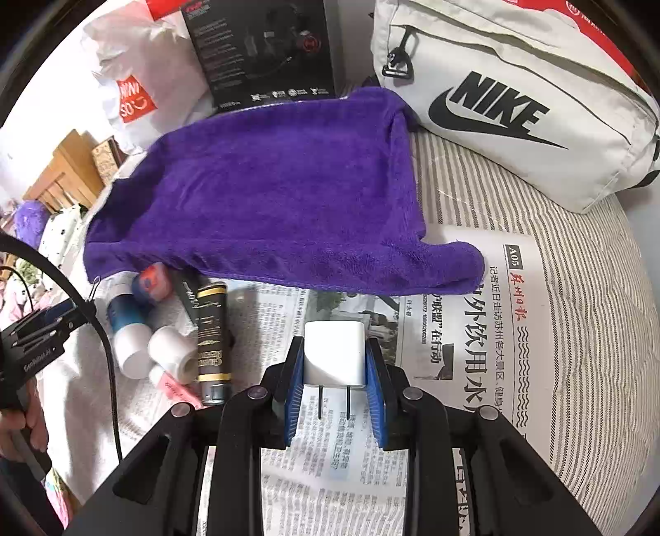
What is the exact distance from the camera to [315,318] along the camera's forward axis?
0.16 meters

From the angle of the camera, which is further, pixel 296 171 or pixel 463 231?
pixel 296 171

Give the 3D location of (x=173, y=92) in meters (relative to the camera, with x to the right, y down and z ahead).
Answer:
(-0.256, -0.297, 0.256)

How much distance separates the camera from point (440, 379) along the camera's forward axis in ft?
0.44

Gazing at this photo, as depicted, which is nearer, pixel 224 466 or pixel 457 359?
pixel 224 466

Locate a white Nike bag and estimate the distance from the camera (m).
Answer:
[516,103], 0.142 m

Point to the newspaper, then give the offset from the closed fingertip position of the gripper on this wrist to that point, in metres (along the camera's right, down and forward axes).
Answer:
[516,330], offset (0.119, -0.003, 0.006)

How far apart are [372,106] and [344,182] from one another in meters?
0.11

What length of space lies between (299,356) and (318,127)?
0.830ft

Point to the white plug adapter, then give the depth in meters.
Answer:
(334, 355), 0.103 meters

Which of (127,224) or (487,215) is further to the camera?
(127,224)

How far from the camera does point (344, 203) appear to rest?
0.20m

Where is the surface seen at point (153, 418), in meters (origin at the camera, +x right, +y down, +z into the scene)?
(-0.135, 0.102, 0.132)

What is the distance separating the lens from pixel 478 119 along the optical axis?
0.593ft

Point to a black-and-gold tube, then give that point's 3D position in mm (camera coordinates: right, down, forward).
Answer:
[213,338], at (-74, 35, 138)

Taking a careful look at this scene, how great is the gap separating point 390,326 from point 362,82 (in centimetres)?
41.5

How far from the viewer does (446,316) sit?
150 mm

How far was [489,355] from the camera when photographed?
0.437 feet

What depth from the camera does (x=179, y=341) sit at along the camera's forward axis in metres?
0.14

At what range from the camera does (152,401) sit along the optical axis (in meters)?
0.14

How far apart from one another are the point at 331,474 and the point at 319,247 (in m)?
0.13
